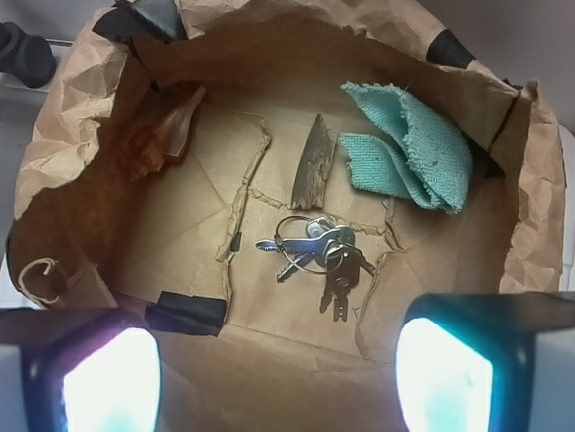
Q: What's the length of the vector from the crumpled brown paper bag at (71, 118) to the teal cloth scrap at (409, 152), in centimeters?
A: 16.4 centimeters
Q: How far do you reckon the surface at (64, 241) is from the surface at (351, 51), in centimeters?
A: 20.2 centimeters
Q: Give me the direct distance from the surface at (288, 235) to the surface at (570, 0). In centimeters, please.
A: 21.4 centimeters
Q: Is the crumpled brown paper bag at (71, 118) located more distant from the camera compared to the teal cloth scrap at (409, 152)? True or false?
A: False
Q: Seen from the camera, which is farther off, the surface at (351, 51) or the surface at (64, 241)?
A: The surface at (351, 51)
